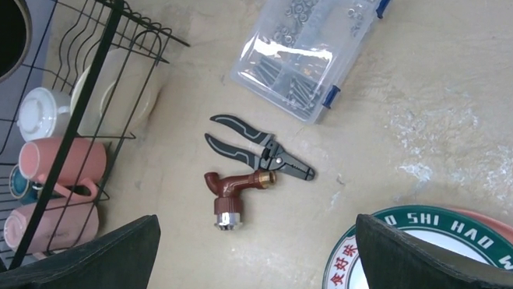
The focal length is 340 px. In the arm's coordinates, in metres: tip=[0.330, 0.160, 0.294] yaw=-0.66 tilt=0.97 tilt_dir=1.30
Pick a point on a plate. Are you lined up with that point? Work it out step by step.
Plate: pixel (442, 227)
Spot straight below the gripper: (371, 193)
Error right in the image ≈ 0.072 m
Error up in the image ≈ -0.030 m
Image right, in the arm's axes = (cos(yaw), sin(yaw)) = (cos(-0.66), sin(-0.66)) = (0.790, -0.613)
Image up, in the arm's axes = (-sin(yaw), cos(yaw)) = (0.613, 0.790)
Move = error right · image right + error up · image up = 0.072 · (0.790, -0.613) + (-0.030) · (0.613, 0.790) = (0.038, -0.068) m
Goal = tip + move = (0.330, 0.160) + (0.038, -0.068) = (0.368, 0.092) m
Distance to move = √(0.038² + (-0.068)²) = 0.078 m
Lined up (within 0.02 m)? 0.078 ≥ 0.02, so no
